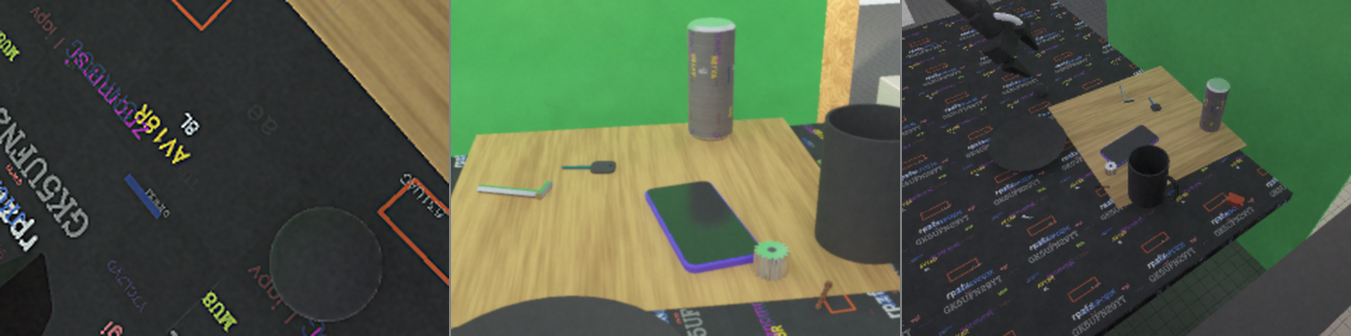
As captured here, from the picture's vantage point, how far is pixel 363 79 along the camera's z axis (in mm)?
214

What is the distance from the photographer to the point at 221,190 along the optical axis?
0.746 ft

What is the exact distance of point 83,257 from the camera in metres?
0.244

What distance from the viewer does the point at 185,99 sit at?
9.41 inches
